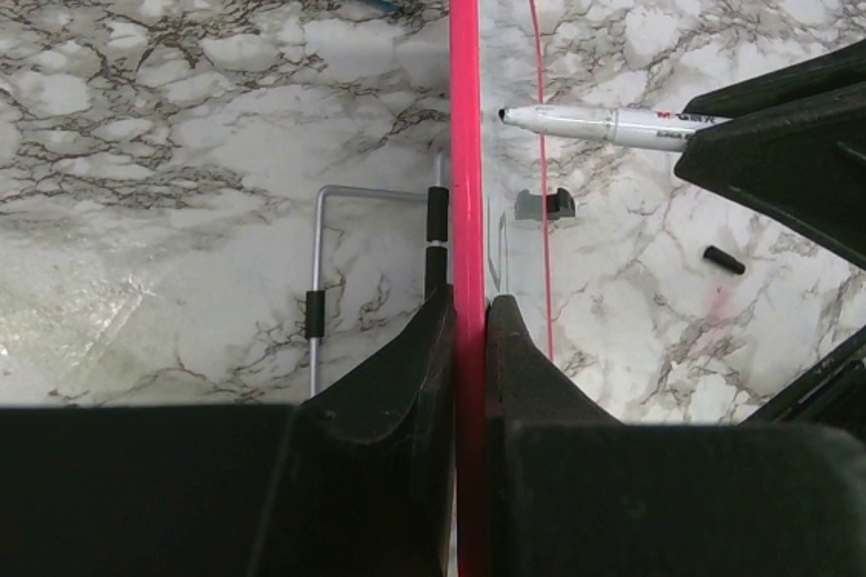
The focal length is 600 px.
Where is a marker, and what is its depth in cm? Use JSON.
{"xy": [643, 130], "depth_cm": 15.4}
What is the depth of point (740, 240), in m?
0.527
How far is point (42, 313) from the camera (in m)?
0.280
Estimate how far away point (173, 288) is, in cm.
30.8
